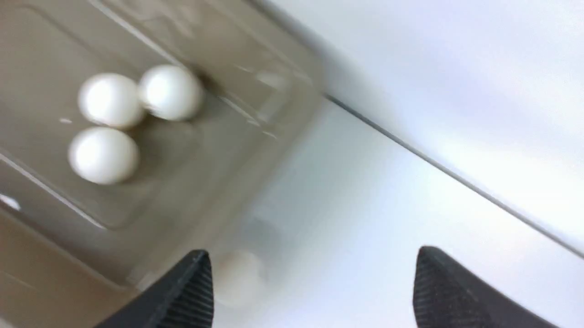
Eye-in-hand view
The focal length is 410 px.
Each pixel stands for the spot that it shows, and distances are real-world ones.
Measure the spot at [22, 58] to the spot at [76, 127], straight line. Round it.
7 centimeters
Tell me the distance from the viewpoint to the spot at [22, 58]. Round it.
31 centimeters
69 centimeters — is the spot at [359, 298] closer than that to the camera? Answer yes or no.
yes
